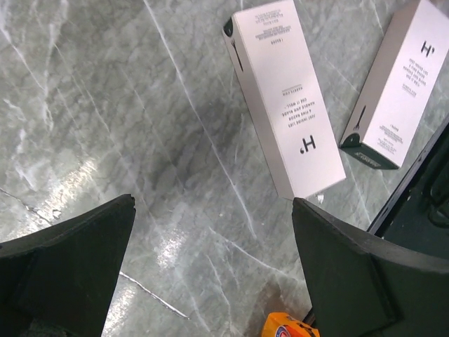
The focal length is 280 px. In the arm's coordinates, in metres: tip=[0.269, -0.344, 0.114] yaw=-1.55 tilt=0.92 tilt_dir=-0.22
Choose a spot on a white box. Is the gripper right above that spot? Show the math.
White box: at (382, 126)
Spot straight below the gripper: (184, 189)
Gap right in the image ≈ 0.184 m
Gap up in the image ≈ 0.062 m
Image right, in the arm's axes = (cos(yaw), sin(yaw)) = (cos(-1.55), sin(-1.55)) = (0.021, -1.000)
Image up, in the arm's axes = (-sin(yaw), cos(yaw)) = (1.000, 0.021)
Move = gap right × image right + gap up × image up = 0.184 × (0.021, -1.000) + 0.062 × (1.000, 0.021) = (0.066, -0.183) m
New position = tip + move = (0.269, -0.344) + (0.066, -0.183) = (0.335, -0.527) m
Length of the move = √(0.066² + (-0.183)²) = 0.195 m
Lined up (within 0.02 m)? 0.195 ≥ 0.02, so no
